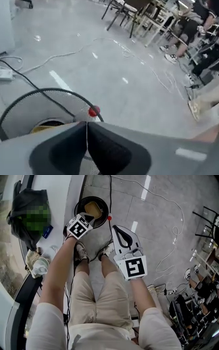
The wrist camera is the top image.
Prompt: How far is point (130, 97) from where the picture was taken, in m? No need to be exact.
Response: 0.73 metres.

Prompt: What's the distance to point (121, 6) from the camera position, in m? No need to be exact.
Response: 1.08 metres.

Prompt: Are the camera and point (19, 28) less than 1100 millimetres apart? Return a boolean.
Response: True

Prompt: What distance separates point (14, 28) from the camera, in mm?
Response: 506 millimetres.

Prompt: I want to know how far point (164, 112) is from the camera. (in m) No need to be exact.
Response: 0.83 metres.

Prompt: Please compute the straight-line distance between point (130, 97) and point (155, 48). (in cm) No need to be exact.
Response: 146 centimetres.

